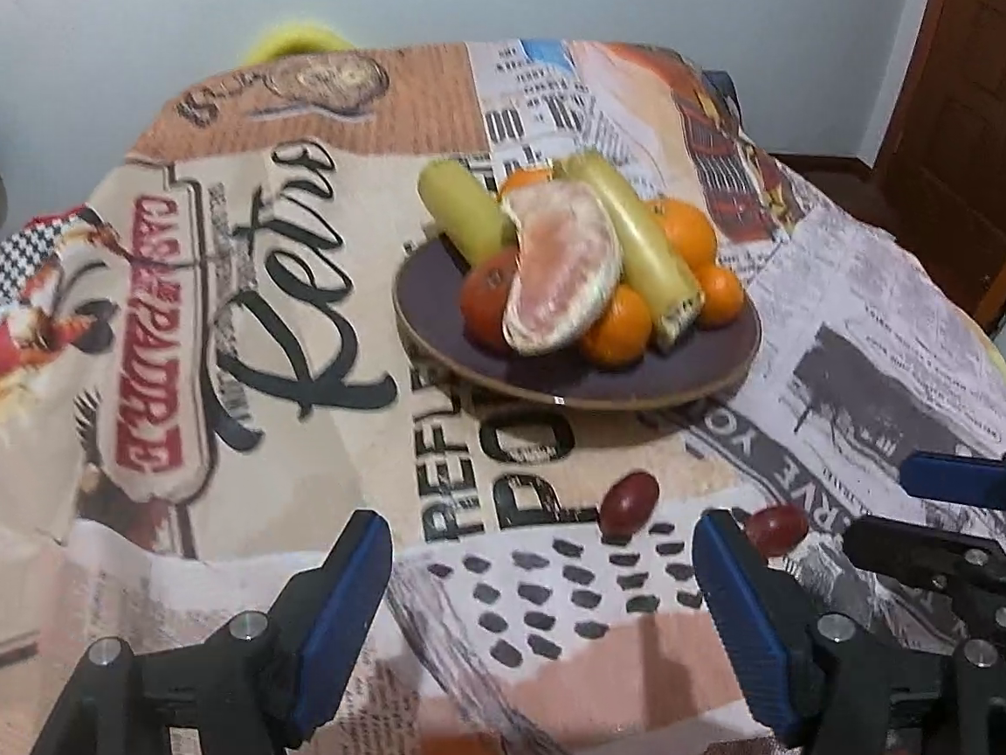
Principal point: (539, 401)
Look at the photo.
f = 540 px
> Could you estimate the x, y, z coordinates of the peeled pomelo segment relative to the camera? I'd like them in cm, and the axes are x forward, y left, z up.
(21.1, -0.8, 4.1)
